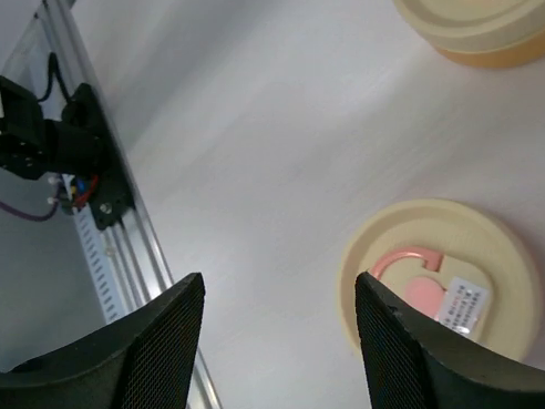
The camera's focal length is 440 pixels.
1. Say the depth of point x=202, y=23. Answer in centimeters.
Depth: 46.7 cm.
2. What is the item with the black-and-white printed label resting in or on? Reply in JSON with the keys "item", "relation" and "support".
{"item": "item with a printed label", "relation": "in", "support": "round cream dish or lid"}
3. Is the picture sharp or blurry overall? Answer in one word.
Blurry
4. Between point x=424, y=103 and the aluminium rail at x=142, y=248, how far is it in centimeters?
34.6 cm or so.
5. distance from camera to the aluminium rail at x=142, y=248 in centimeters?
The aluminium rail at x=142, y=248 sits about 50.4 cm away.
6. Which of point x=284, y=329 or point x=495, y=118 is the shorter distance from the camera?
Point x=495, y=118 is closer.
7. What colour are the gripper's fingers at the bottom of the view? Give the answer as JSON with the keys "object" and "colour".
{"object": "gripper fingers", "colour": "black"}
